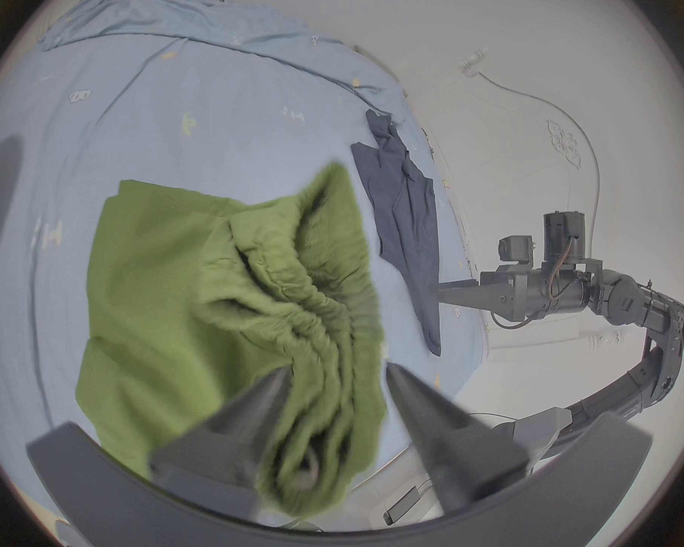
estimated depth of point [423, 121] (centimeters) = 84.7
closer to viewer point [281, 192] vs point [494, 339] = point [281, 192]
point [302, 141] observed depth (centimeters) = 30.5
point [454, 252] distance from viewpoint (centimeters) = 62.4
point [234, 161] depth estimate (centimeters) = 22.1
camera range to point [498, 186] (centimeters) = 60.4
